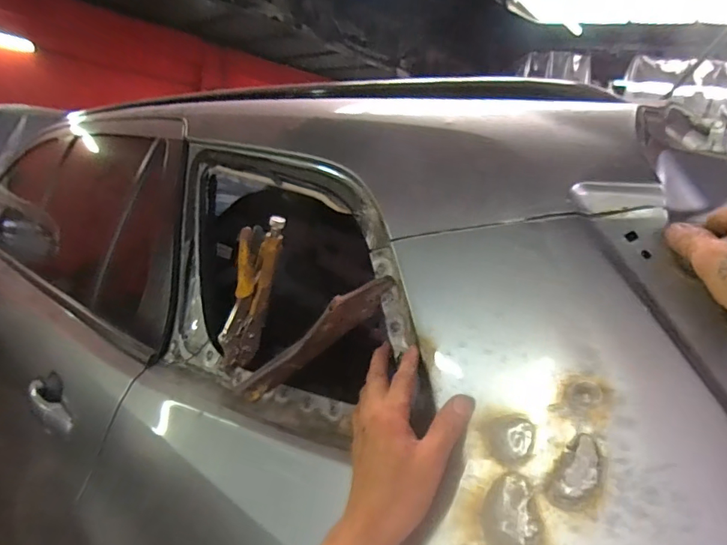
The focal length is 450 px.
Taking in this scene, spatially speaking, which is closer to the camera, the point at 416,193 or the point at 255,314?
the point at 416,193

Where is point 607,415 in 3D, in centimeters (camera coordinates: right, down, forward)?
(18.1, 10.6, 33.7)

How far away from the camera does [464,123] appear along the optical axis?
511 millimetres

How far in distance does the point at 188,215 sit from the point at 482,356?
59.1 cm

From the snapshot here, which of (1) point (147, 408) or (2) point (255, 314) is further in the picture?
(1) point (147, 408)

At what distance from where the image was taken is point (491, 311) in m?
0.40

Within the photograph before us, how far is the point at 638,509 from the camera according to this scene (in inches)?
12.30

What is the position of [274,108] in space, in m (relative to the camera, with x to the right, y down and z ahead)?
(-0.137, -0.251, 0.695)

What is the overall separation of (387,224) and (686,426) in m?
0.32

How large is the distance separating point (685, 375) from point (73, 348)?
101.2cm

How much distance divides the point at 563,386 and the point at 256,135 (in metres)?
0.57

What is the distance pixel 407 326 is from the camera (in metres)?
0.46

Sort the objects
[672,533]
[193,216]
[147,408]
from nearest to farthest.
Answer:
1. [672,533]
2. [147,408]
3. [193,216]

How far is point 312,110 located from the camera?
27.48 inches

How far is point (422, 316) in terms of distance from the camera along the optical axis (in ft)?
1.44

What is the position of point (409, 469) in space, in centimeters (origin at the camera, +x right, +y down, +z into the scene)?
(3.5, 15.1, 34.9)

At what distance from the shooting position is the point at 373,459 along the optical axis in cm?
35.4

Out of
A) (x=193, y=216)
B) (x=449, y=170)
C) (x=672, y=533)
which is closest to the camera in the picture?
(x=672, y=533)

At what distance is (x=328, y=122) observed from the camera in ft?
2.09

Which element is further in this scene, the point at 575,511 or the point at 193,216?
the point at 193,216

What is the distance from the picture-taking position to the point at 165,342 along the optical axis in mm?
707

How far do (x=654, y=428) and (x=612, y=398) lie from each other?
3.2 centimetres

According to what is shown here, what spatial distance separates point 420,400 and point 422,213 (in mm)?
192
